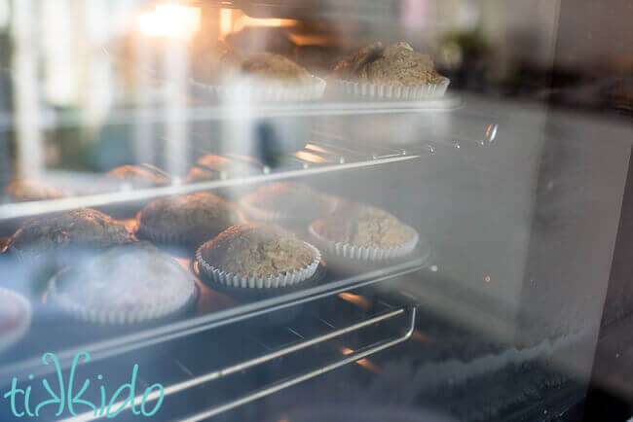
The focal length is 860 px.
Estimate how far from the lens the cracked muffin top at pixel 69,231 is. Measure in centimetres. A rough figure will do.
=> 46 cm
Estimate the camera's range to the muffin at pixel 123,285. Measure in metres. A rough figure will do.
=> 0.43 m
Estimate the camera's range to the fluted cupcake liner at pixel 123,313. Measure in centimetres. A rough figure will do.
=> 42 cm
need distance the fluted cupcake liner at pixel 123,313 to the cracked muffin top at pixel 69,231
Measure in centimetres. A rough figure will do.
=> 7 cm
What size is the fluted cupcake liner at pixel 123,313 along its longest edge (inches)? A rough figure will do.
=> 3 in
